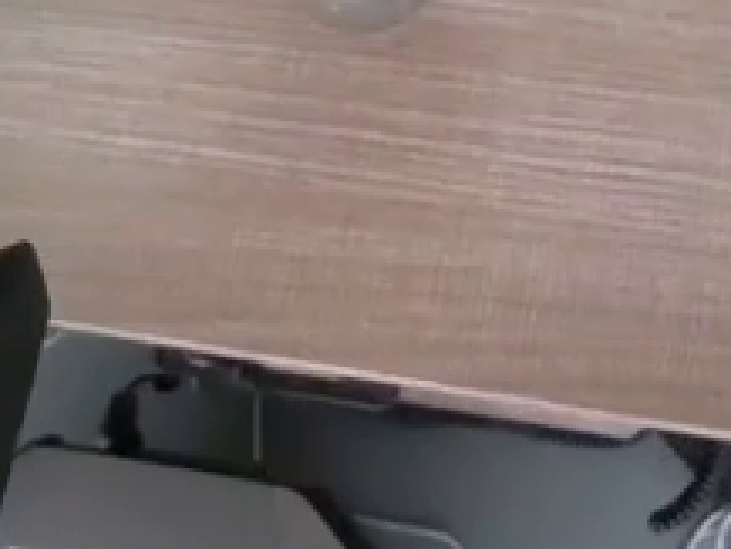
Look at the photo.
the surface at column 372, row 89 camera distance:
37 centimetres
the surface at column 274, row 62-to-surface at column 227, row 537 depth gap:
47 centimetres
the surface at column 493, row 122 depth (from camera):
36 centimetres
